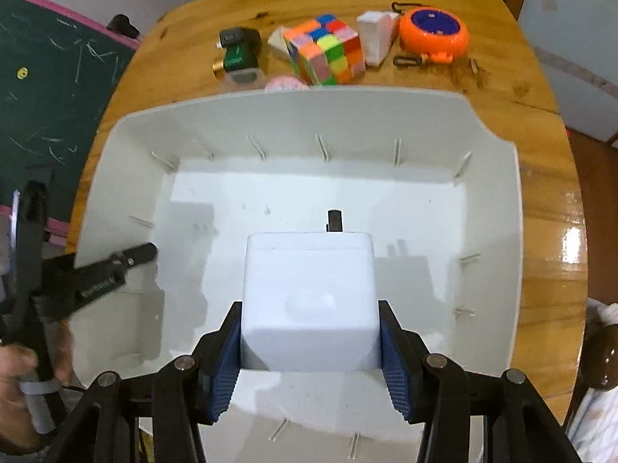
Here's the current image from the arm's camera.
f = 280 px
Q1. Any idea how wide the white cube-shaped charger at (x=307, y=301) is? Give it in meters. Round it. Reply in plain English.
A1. The true width of the white cube-shaped charger at (x=307, y=301) is 0.05 m.

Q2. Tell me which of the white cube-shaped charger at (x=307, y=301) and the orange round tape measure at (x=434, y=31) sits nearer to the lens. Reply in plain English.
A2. Looking at the white cube-shaped charger at (x=307, y=301) and the orange round tape measure at (x=434, y=31), what sits nearer the lens is the white cube-shaped charger.

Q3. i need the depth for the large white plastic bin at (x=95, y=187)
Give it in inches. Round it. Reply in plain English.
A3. The distance from the camera to the large white plastic bin at (x=95, y=187) is 8 in.

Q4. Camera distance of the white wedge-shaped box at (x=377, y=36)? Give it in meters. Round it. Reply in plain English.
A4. Looking through the camera, the white wedge-shaped box at (x=377, y=36) is about 0.21 m away.

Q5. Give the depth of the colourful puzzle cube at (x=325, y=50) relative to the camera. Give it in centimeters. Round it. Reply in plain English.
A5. The estimated depth of the colourful puzzle cube at (x=325, y=50) from the camera is 20 cm.

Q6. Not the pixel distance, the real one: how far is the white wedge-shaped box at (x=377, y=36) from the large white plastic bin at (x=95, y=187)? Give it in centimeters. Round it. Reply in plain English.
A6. Between the white wedge-shaped box at (x=377, y=36) and the large white plastic bin at (x=95, y=187), the distance is 29 cm.

